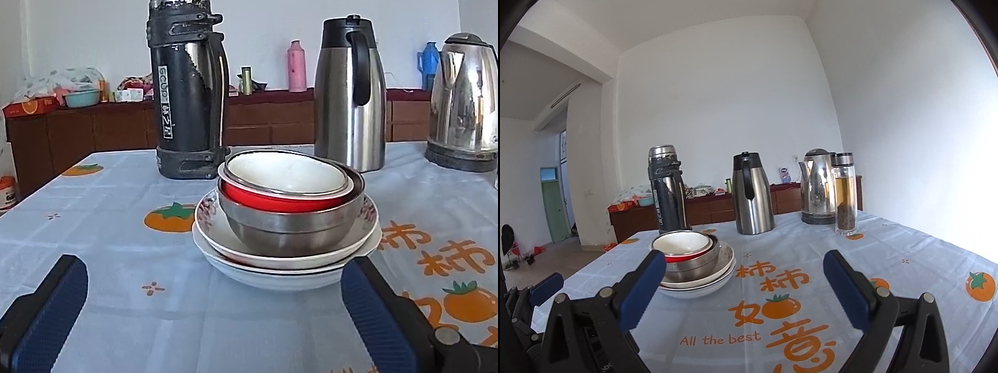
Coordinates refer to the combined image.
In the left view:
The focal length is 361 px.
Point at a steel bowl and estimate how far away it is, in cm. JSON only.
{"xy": [288, 229], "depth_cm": 25.8}
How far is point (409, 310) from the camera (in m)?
0.074
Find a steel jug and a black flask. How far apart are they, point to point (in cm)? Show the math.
Steel jug: pixel (349, 97), depth ≈ 53.6 cm
Black flask: pixel (189, 80), depth ≈ 55.1 cm
Offset across the image ≈ 25.6 cm
Depth offset = 55.1 - 53.6 = 1.5 cm
Distance = sqrt(offset across the image^2 + depth offset^2) = sqrt(25.6^2 + 1.5^2) = 25.6 cm
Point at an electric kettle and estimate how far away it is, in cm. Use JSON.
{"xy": [466, 103], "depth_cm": 51.8}
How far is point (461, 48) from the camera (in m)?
0.504
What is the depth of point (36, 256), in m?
0.352
